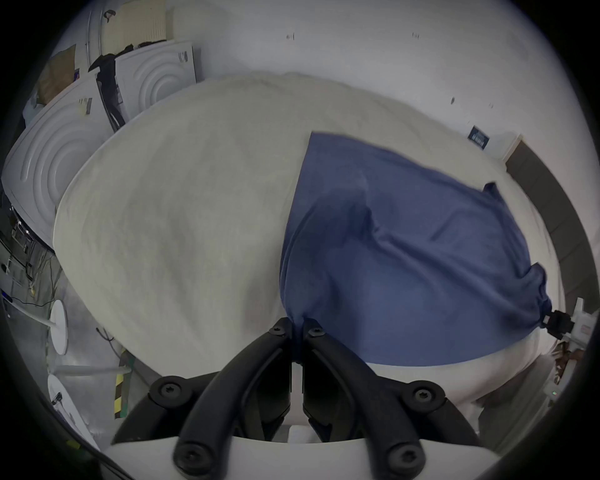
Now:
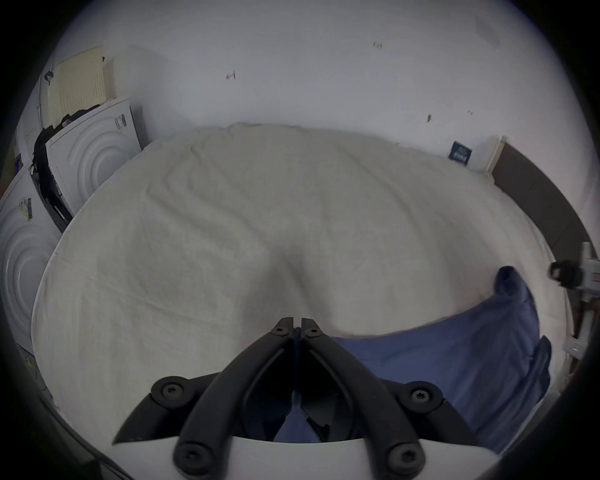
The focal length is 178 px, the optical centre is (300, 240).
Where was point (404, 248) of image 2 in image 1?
[412, 143]
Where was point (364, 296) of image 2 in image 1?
[387, 145]
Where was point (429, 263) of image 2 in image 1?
[429, 155]
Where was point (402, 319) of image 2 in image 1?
[410, 161]
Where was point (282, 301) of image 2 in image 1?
[342, 132]
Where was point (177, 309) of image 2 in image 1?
[274, 126]
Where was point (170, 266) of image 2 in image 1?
[267, 114]
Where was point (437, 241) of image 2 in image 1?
[437, 152]
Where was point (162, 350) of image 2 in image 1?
[259, 139]
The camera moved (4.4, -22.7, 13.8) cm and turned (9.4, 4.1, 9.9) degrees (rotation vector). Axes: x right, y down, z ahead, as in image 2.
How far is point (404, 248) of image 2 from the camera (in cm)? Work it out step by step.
In image 1: (412, 143)
Lens distortion: too large to triangulate
Depth: about 24.2 cm
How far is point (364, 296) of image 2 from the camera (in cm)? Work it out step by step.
In image 1: (387, 145)
Lens distortion: too large to triangulate
Depth: about 19.2 cm
